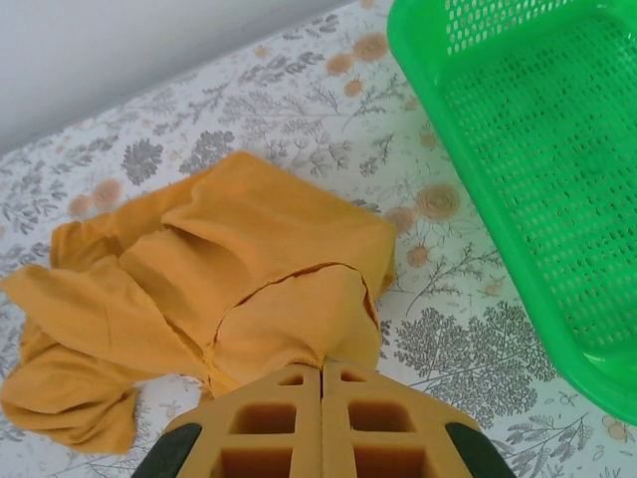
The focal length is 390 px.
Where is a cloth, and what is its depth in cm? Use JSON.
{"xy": [237, 273], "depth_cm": 31.6}
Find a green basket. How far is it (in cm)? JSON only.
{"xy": [525, 84], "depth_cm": 37.6}
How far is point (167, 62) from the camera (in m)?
0.528
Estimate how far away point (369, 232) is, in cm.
32.5
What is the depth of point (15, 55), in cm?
46.9
